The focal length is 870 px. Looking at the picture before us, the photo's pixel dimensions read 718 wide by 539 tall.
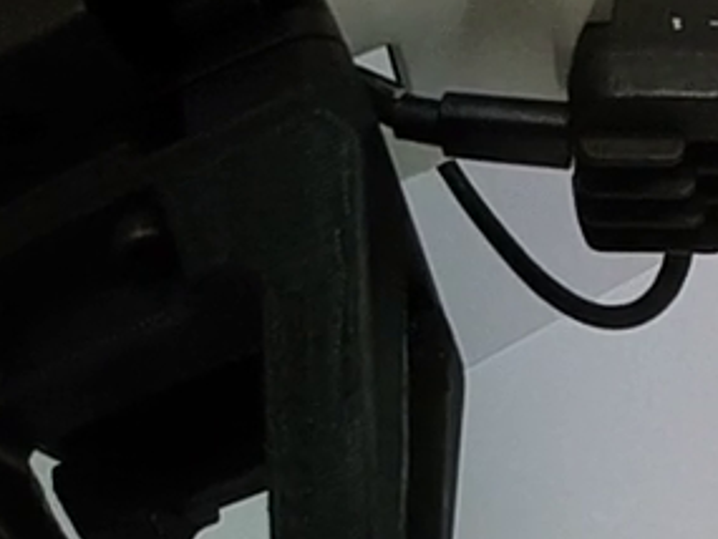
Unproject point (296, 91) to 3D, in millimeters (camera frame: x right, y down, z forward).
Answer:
(-6, -17, 84)

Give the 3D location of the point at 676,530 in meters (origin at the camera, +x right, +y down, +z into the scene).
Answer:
(0.236, 0.190, 0.591)

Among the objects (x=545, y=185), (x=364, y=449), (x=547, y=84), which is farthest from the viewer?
(x=545, y=185)

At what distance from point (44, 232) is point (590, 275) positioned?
669 millimetres

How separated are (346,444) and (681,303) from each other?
0.66 metres

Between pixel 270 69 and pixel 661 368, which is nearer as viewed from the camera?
pixel 270 69

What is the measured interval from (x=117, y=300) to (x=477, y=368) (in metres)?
0.72

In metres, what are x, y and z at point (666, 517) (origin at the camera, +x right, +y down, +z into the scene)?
(0.231, 0.183, 0.602)

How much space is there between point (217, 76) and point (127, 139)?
11 millimetres

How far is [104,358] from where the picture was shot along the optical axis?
87mm

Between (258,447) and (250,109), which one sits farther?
(258,447)

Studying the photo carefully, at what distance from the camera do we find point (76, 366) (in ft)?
0.28

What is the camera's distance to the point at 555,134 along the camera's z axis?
4.54 inches

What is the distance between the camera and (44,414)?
8.8 cm

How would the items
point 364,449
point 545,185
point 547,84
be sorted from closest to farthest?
point 364,449, point 547,84, point 545,185

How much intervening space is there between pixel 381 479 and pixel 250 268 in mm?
23

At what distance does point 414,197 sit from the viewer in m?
0.62

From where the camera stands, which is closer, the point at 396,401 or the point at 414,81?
the point at 396,401

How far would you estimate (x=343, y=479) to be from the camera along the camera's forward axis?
0.07 metres

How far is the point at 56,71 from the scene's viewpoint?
82mm

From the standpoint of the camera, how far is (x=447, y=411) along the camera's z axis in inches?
4.69

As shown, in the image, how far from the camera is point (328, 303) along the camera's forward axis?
0.08 m
